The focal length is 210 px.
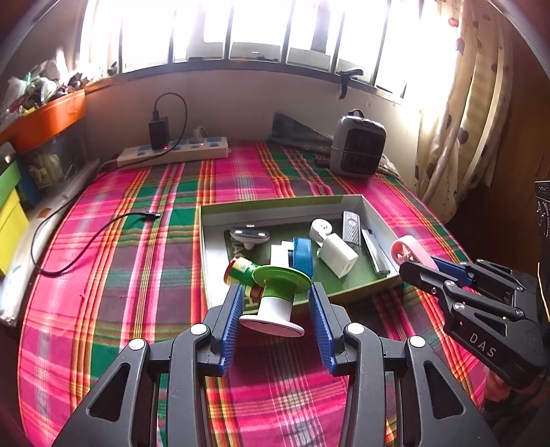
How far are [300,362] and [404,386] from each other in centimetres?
12.7

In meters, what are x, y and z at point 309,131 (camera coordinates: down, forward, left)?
(-0.255, 0.482, -0.089)

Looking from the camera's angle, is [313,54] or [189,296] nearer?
[189,296]

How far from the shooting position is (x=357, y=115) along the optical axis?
387 mm

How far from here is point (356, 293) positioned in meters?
0.192

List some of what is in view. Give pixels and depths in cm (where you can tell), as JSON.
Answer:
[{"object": "green tray", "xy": [357, 292], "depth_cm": 19.2}, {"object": "green-and-white spool", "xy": [277, 298], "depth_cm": 10.3}, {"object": "power strip", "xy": [173, 153], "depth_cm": 38.3}, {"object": "white charger", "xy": [338, 254], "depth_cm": 22.1}, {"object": "curtain", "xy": [457, 103]}]

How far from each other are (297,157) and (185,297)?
0.395 metres

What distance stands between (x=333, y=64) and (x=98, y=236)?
2.091 feet

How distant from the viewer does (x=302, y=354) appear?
168 millimetres

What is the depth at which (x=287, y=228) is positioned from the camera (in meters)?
0.282

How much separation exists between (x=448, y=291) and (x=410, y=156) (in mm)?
749

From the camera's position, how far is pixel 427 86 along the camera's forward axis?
0.405 meters

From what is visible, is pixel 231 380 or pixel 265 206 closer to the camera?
pixel 231 380

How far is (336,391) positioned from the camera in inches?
5.61

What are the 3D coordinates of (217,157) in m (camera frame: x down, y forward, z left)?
(-0.162, 0.419, 0.121)

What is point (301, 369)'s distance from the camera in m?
0.158

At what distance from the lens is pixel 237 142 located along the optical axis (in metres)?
0.498

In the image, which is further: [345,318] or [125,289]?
[125,289]
